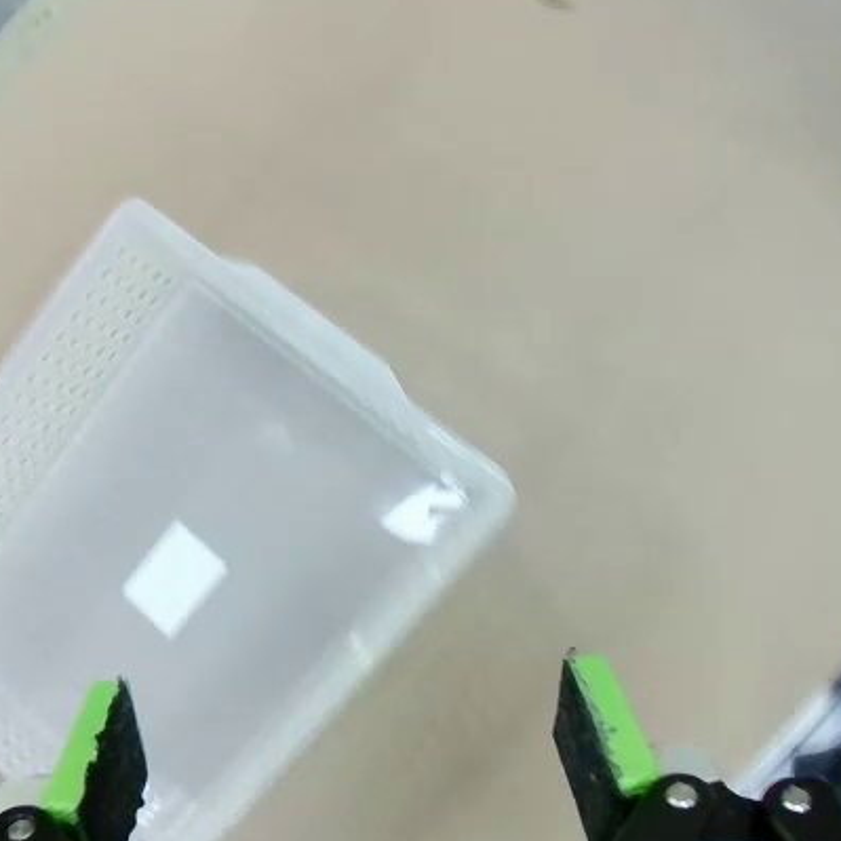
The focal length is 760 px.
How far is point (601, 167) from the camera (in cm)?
35.1
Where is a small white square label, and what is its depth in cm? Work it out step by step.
Location: (178, 576)
Endpoints: (146, 556), (201, 602)
Size in the image = √((201 − 146)² + (602 − 556)²) = 72 px
True size ≈ 3.8 cm
Distance from the camera = focal length × true size / size in the image = 760 × 3.8 / 72 = 40.1 cm
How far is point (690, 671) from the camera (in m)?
0.337
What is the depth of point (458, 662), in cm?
35.8
